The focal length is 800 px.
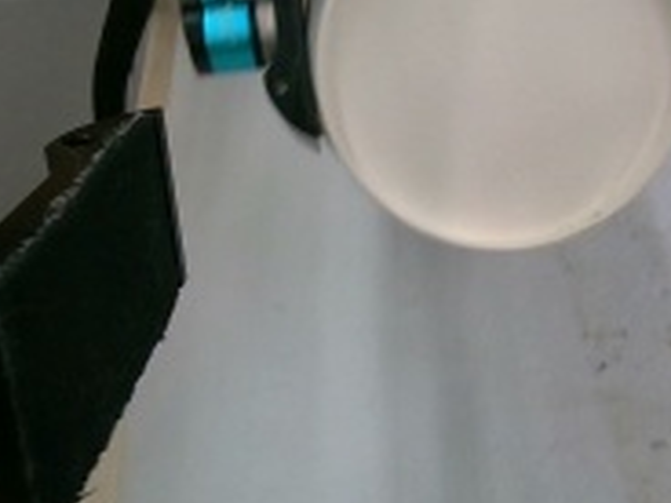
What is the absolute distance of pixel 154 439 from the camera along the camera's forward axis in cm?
24.0

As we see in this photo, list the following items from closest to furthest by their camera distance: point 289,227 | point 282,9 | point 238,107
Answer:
1. point 282,9
2. point 289,227
3. point 238,107

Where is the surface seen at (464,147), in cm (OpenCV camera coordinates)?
(2.0, -1.6, 11.9)

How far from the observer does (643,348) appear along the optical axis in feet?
0.78

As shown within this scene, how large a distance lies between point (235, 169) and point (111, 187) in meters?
0.21

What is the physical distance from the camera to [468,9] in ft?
0.36

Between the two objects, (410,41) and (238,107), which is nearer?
(410,41)

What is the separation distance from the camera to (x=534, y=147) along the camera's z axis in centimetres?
11.9

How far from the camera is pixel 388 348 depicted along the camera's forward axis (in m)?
0.25

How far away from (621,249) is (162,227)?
194mm

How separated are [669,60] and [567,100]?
0.02 m

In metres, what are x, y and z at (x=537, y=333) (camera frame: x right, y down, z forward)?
(0.064, 0.026, 0.245)

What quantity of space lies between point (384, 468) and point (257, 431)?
39 mm

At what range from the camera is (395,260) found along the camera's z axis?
0.27 meters

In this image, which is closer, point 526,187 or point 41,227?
point 41,227

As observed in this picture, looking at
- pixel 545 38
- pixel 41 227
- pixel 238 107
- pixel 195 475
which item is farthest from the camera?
pixel 238 107

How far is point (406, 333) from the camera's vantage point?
0.25 metres

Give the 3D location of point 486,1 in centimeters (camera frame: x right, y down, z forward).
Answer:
(2.2, -3.6, 11.1)

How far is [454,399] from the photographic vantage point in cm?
23.6

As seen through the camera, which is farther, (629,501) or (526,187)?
(629,501)

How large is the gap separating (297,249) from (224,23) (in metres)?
0.13

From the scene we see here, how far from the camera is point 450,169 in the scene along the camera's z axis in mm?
120

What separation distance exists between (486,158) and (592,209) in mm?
19
